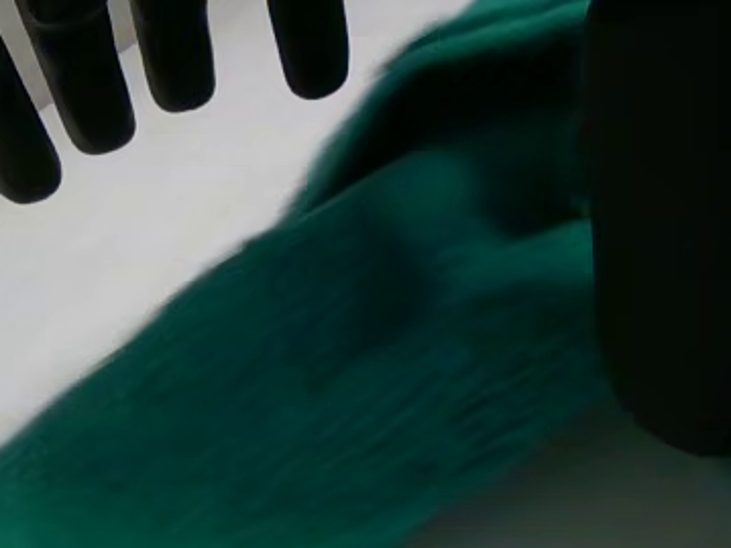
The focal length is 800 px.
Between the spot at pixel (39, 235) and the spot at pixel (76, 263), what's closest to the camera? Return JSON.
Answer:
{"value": "spot at pixel (76, 263)"}
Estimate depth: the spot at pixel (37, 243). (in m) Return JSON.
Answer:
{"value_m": 0.344}
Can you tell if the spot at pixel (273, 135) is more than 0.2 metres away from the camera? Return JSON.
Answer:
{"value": true}
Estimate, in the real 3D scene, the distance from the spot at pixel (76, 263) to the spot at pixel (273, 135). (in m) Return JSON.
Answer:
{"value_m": 0.096}
